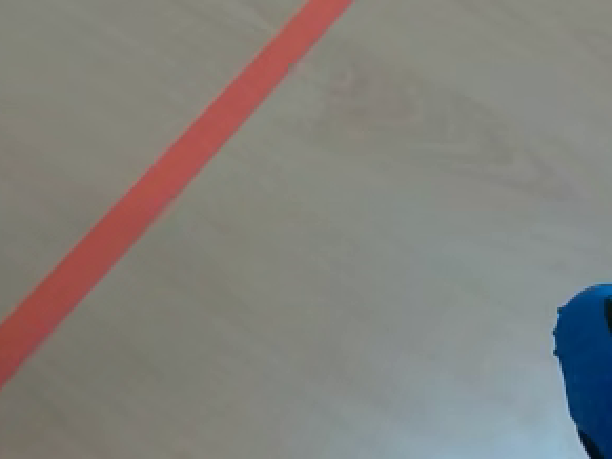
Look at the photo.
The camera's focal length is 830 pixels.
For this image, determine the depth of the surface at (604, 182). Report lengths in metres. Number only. 0.402
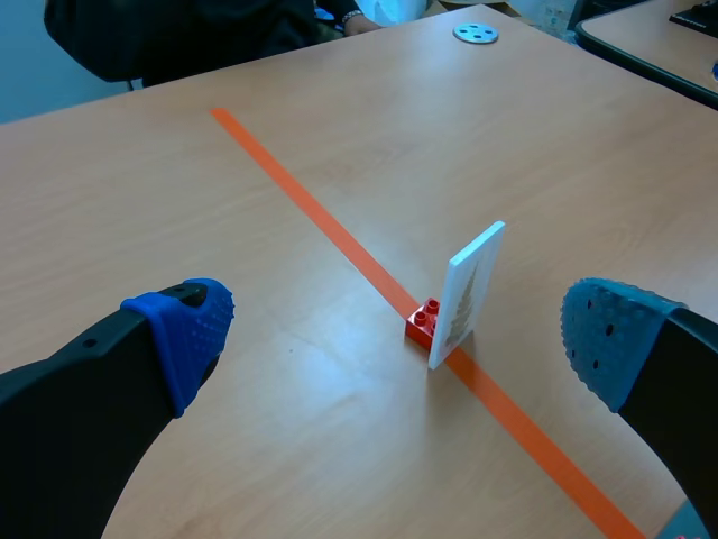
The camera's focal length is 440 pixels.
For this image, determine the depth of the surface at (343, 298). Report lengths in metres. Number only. 0.374
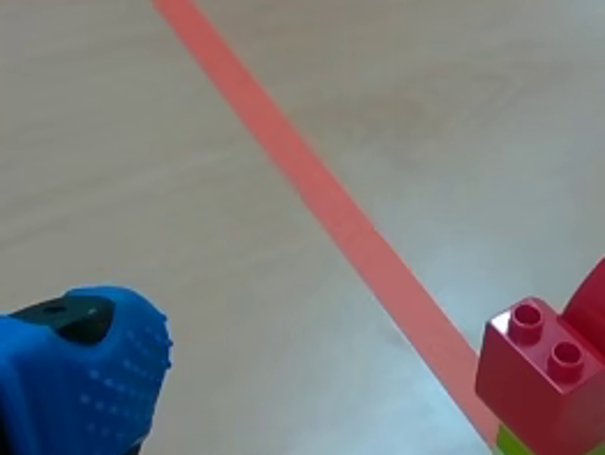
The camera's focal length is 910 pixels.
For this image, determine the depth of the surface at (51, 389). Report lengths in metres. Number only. 0.095
